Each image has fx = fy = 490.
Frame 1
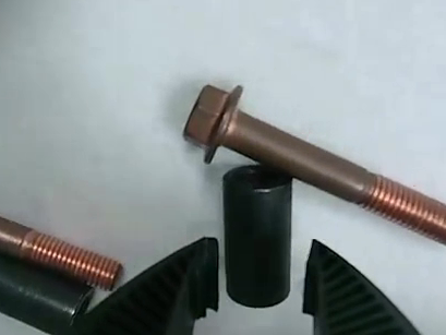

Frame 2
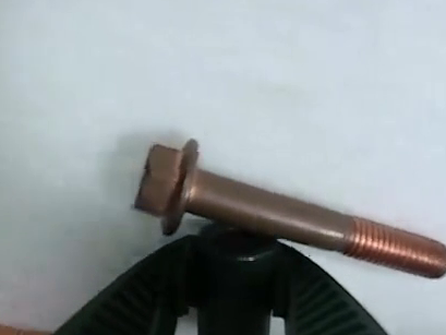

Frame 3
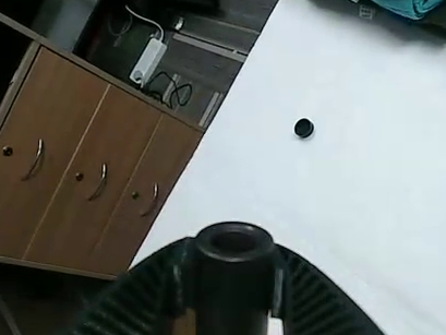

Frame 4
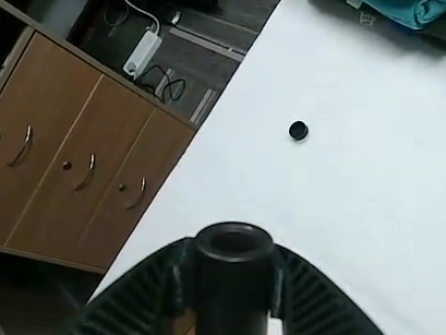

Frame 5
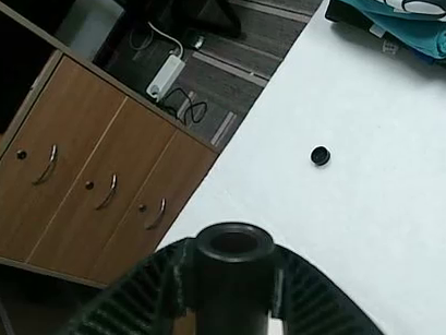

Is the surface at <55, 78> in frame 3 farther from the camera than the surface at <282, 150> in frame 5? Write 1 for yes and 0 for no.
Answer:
1
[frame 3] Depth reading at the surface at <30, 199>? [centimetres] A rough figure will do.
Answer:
128
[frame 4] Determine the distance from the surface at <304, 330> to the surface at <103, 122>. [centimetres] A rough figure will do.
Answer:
131
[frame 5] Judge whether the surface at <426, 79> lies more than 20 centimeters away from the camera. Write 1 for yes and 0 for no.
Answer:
1
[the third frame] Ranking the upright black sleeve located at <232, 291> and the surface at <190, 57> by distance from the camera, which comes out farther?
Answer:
surface at <190, 57>
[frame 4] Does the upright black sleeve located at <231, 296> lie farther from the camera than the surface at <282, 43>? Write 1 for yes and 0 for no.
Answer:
0
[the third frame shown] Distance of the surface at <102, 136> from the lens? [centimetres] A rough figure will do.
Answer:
135
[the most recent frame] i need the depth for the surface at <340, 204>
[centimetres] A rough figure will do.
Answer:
39
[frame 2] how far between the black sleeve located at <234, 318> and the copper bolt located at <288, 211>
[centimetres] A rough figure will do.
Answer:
3
